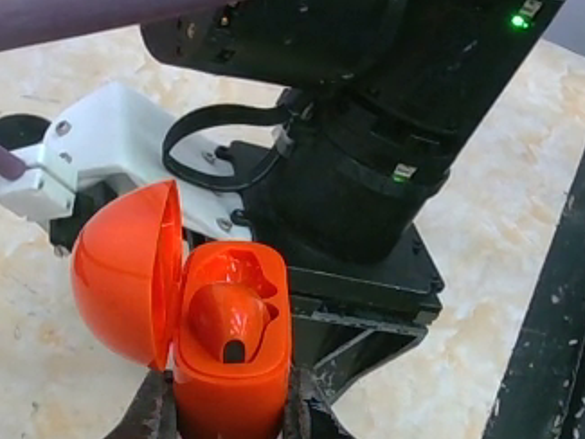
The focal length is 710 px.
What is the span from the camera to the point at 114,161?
220mm

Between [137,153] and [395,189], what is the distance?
8.6 centimetres

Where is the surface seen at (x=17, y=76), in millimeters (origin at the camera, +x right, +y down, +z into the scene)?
(-185, -95, 468)

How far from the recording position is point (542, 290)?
447 mm

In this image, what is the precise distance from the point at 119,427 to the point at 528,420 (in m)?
0.319

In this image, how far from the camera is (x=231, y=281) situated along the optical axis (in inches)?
4.71

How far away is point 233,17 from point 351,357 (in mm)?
179

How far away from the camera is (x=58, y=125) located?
24.9cm

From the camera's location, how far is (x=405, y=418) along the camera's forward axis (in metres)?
0.347

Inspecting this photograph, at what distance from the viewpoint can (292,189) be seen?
0.248 meters

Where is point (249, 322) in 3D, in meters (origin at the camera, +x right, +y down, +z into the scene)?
(-0.007, 0.017, 0.114)

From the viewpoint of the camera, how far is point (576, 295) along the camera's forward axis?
45.6cm

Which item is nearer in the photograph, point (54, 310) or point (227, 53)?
point (227, 53)

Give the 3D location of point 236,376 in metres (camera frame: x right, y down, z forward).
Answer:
(-0.009, 0.025, 0.109)

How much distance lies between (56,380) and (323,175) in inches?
6.58

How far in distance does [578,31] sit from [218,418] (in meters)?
0.719

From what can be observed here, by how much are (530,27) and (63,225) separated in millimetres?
153

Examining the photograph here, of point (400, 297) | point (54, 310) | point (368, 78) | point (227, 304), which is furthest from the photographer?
point (54, 310)

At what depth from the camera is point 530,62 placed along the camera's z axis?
64.4 cm

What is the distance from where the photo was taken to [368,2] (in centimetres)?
18.8

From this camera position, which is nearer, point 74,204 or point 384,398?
point 74,204

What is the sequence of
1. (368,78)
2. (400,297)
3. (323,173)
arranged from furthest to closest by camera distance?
1. (400,297)
2. (323,173)
3. (368,78)
